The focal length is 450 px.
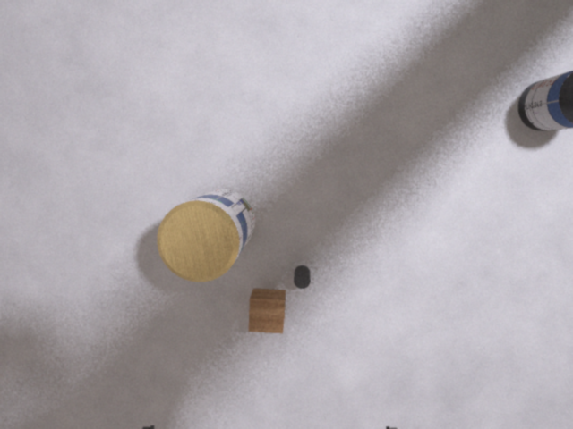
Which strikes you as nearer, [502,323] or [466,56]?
[466,56]

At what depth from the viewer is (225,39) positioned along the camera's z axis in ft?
1.481

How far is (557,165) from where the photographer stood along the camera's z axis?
45.5 centimetres

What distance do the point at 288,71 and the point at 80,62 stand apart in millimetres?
212

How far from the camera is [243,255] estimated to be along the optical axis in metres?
0.480

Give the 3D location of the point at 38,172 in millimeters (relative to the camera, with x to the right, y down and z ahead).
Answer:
(-262, -45, 477)

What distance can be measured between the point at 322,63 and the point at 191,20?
138mm

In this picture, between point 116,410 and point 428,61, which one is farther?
point 116,410

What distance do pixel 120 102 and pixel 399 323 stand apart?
373 millimetres

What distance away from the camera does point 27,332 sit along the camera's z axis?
50.1cm

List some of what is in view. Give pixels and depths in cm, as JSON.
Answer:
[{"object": "cube", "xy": [267, 310], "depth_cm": 45.1}, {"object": "can", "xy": [205, 235], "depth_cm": 35.4}, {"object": "cap", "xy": [302, 277], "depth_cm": 45.0}]

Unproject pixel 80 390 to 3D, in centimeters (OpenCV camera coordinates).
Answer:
(-23.2, 19.8, 50.8)

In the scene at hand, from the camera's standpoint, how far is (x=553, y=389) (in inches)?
19.16

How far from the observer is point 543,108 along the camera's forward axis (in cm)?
40.2

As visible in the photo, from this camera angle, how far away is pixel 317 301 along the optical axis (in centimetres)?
48.4

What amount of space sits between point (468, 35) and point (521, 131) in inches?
4.30

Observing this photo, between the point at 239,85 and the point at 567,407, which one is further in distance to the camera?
the point at 567,407

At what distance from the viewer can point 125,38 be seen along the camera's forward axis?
17.92 inches
